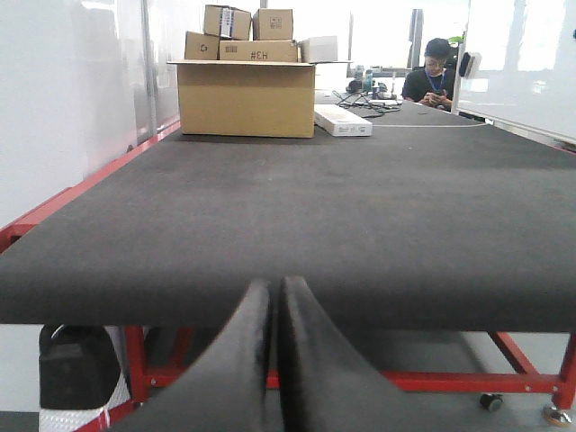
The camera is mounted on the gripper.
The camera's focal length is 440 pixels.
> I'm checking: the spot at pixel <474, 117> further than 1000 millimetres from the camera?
Yes
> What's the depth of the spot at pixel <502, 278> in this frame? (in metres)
Estimated at 0.593 metres.
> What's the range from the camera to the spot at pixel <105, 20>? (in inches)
Maybe 45.7 inches.
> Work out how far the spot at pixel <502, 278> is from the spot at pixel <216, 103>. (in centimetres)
Just about 111.3 centimetres.
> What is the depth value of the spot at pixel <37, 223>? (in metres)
That's 0.735 metres.
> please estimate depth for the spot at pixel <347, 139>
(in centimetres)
The spot at pixel <347, 139> sits about 149.6 centimetres away.
